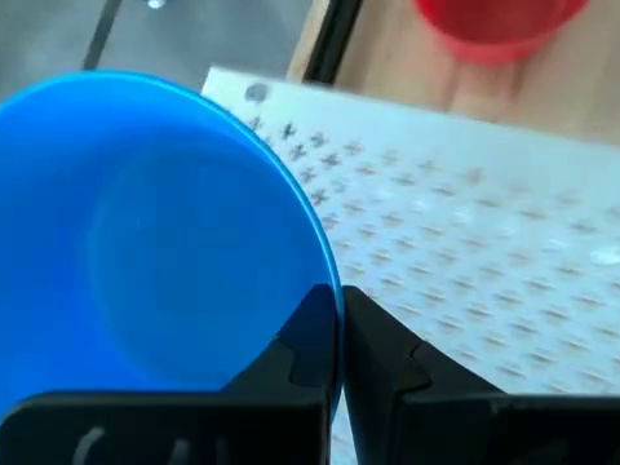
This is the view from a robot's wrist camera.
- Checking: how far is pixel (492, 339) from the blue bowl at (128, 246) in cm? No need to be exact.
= 13
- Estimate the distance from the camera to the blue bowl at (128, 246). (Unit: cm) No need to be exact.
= 14
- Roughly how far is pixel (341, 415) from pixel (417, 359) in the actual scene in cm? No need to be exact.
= 11
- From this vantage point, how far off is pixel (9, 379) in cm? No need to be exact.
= 13
